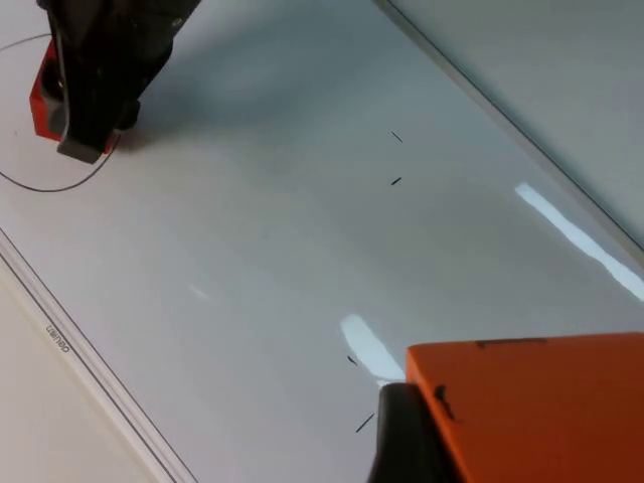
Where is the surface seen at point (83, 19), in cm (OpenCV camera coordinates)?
(-13.0, -12.5, 33.5)

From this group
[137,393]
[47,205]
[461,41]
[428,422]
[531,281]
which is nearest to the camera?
[428,422]

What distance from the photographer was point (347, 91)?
520 millimetres

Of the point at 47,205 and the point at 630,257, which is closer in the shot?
the point at 47,205

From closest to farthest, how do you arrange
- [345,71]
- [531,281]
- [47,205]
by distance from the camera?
[47,205], [531,281], [345,71]

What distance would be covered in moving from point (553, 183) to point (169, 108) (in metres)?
0.320

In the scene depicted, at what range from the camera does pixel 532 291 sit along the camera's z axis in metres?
0.477

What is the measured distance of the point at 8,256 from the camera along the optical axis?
427 millimetres

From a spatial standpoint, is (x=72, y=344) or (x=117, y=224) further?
(x=117, y=224)

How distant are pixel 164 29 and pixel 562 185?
0.346 metres

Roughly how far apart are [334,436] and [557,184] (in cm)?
28.1

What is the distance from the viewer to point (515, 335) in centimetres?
46.0

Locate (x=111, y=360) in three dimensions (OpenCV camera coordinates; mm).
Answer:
(-142, 72, 411)

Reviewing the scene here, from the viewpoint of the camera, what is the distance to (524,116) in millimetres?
548

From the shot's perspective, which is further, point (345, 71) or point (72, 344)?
point (345, 71)

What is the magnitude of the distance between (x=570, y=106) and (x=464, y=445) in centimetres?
52.2

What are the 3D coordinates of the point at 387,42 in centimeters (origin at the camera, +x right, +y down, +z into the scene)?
(5.5, -18.5, 54.7)

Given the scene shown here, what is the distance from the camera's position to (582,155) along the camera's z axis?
1.776 ft

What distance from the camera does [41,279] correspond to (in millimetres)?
424

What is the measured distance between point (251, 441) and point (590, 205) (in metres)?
0.334

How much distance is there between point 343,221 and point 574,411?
0.370 metres

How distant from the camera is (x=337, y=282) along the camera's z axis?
45.5 centimetres

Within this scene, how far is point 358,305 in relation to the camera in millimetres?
451
